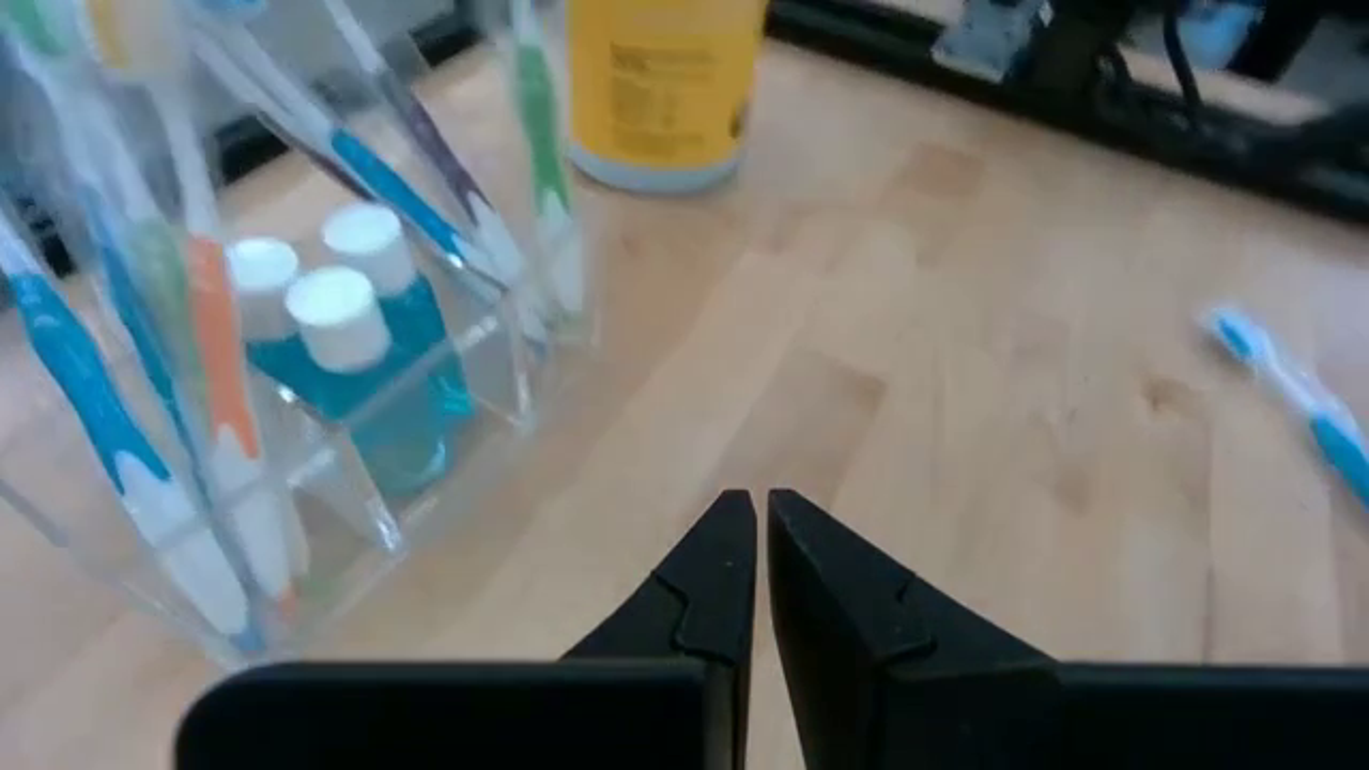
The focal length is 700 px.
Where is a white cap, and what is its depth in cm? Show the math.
Location: (330, 298)
Endpoints: (316, 271), (365, 368)
Apparent size = sqrt((365 - 316)^2 + (368 - 271)^2) = 109 px
True size: about 2.9 cm
Distance = focal length * true size / apparent size = 700 * 2.9 / 109 = 18.6 cm
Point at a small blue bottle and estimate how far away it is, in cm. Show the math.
Location: (358, 360)
Endpoints: (318, 408), (411, 355)
Apparent size = sqrt((411 - 318)^2 + (408 - 355)^2) = 107 px
True size: about 3.0 cm
Distance = focal length * true size / apparent size = 700 * 3.0 / 107 = 19.6 cm
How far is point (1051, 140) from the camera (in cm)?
45.5
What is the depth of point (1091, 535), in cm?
26.8
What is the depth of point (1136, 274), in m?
0.373
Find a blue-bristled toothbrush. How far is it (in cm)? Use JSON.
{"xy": [1286, 381], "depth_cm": 32.4}
